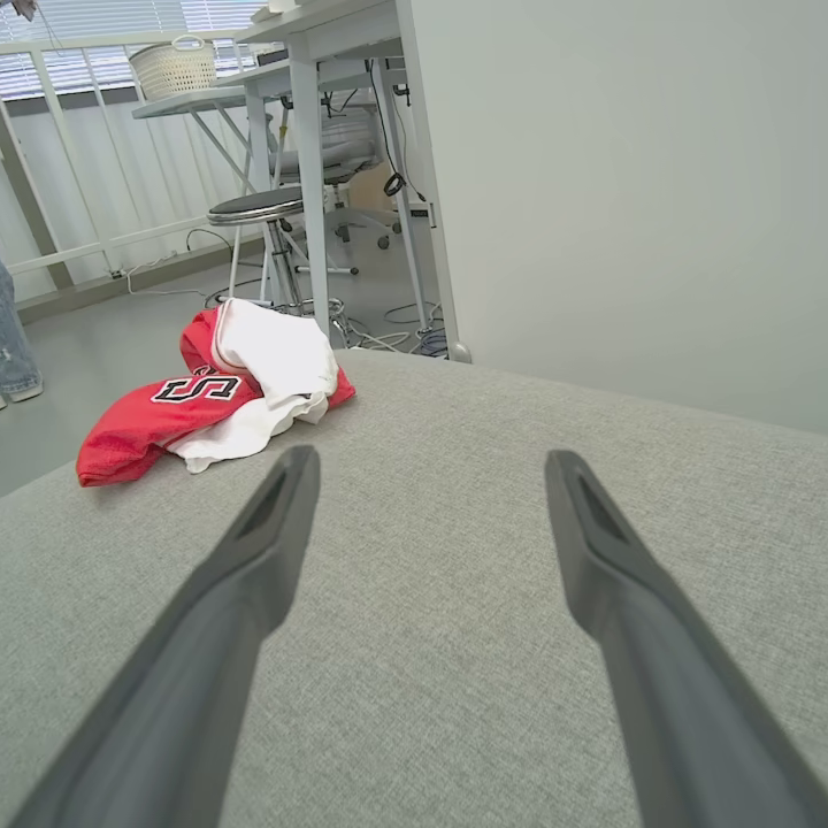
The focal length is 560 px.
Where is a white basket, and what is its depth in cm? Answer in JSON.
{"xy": [169, 64], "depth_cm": 167.2}
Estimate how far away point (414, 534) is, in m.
0.31
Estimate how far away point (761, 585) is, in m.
0.24
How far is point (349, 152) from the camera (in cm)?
245.0
